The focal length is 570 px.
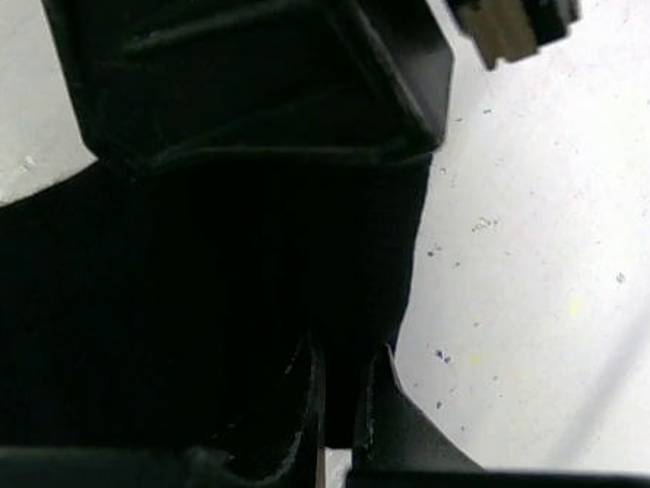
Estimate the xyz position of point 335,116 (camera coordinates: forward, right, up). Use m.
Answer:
(0.085, 0.002, 0.018)

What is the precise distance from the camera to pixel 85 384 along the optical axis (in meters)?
0.14

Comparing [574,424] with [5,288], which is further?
[574,424]

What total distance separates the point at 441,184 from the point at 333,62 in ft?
0.32

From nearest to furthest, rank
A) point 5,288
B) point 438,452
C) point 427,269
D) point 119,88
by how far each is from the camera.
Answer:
1. point 438,452
2. point 119,88
3. point 5,288
4. point 427,269

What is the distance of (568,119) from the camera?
0.18m

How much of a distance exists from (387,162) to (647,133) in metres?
0.16

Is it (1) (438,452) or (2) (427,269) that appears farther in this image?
(2) (427,269)

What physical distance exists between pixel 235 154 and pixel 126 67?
0.02 m

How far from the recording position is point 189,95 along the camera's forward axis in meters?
0.10

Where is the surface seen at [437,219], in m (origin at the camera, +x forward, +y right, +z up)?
(0.173, 0.035, 0.007)

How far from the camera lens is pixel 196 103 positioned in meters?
0.10

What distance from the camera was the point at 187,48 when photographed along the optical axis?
0.287 feet

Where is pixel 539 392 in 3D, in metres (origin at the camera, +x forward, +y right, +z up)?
(0.191, 0.075, -0.052)

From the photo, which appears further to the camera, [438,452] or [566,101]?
[566,101]

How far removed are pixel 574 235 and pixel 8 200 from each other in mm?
166

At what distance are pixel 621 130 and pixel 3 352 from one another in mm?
196

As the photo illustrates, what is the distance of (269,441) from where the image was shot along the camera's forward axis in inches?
3.17

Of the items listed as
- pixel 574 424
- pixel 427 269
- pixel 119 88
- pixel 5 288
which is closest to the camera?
pixel 119 88

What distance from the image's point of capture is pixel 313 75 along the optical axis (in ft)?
0.28

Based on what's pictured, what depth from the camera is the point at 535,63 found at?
0.18m

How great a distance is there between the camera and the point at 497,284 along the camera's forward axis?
18.2cm

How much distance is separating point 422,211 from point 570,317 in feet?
0.23
